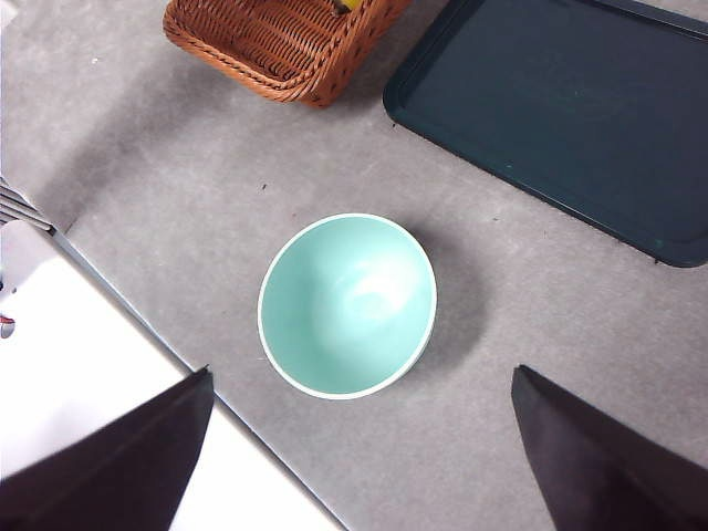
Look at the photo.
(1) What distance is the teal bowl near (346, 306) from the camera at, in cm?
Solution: around 36.2 cm
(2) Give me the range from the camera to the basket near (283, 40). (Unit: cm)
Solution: around 46.4 cm
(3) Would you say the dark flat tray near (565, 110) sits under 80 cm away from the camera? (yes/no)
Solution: yes
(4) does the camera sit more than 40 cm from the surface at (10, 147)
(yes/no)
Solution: yes
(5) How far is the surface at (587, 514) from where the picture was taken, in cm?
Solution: around 9.0 cm
